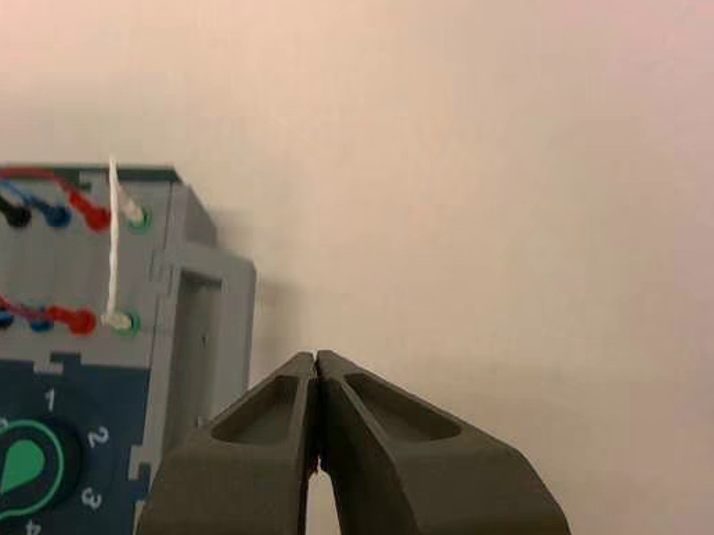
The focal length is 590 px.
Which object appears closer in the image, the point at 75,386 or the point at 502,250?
the point at 75,386

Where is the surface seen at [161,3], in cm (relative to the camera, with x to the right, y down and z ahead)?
(-14.9, -20.2, 43.3)

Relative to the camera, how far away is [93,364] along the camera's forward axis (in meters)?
0.280

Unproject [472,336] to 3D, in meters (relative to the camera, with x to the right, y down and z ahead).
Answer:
(0.069, 0.042, 0.372)

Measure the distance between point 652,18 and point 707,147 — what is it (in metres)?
0.099

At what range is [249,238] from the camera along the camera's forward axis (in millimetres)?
386

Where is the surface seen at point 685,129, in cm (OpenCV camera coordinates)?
(21.0, -8.9, 41.1)

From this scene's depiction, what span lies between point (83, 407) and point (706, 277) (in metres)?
0.367

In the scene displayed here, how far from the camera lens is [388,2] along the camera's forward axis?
43.5 centimetres

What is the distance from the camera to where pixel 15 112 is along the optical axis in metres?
0.408

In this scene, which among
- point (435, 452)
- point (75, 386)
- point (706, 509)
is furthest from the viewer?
point (706, 509)

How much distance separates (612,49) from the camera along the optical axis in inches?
16.76

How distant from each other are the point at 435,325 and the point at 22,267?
0.241 metres

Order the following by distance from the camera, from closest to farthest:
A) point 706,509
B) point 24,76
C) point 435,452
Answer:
point 435,452, point 706,509, point 24,76

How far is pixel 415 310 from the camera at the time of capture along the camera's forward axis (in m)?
0.376

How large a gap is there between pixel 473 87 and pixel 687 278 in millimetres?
179

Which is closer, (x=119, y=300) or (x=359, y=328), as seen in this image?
(x=119, y=300)

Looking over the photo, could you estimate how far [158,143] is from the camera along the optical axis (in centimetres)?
40.3

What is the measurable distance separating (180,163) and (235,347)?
172 mm

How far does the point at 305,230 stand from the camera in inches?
15.27

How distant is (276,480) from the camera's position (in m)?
0.076

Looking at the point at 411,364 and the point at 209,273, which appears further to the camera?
the point at 411,364

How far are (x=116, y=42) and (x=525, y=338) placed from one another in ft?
1.170
